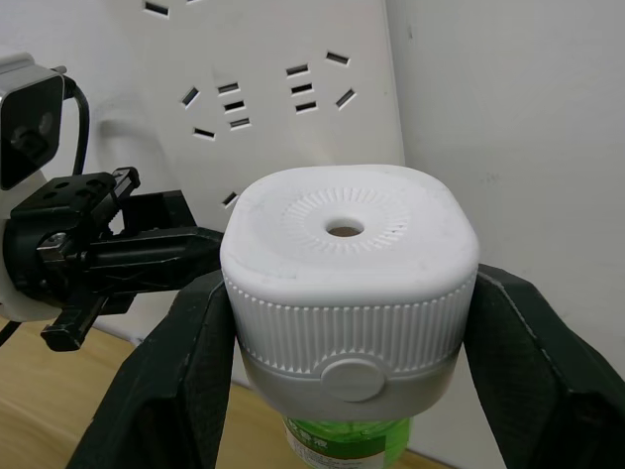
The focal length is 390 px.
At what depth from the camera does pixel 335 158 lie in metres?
0.14

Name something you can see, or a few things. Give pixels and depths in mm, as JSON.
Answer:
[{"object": "mosquito repellent heater", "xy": [350, 265], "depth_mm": 74}]

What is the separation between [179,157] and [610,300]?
0.21 m

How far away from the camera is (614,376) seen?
0.06 metres

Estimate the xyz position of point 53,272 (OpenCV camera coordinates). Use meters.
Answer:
(-0.100, 0.015, 0.148)

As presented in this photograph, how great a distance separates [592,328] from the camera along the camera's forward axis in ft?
0.65

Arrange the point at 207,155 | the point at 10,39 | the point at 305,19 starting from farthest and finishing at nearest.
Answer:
1. the point at 10,39
2. the point at 207,155
3. the point at 305,19

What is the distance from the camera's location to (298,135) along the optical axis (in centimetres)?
13.3

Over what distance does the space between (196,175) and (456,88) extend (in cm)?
11.0

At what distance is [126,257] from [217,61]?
8.2 centimetres

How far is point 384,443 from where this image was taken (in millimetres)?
108

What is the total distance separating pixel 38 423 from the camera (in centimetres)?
36.5

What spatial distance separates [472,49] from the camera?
14.8 centimetres

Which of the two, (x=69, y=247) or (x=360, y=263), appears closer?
(x=360, y=263)

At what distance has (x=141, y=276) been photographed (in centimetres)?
15.1

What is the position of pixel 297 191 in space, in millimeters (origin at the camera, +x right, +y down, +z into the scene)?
(-4, -11, 103)

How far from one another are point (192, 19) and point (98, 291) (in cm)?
10.8

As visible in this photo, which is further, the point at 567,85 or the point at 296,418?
the point at 567,85
